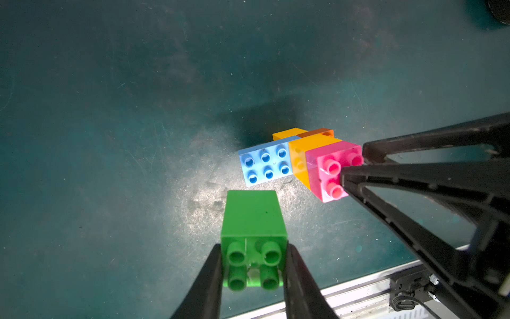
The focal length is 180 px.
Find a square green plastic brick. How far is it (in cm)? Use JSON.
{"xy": [254, 231], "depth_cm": 8.6}
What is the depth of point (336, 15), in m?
0.206
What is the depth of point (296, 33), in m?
0.203
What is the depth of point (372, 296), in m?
0.304
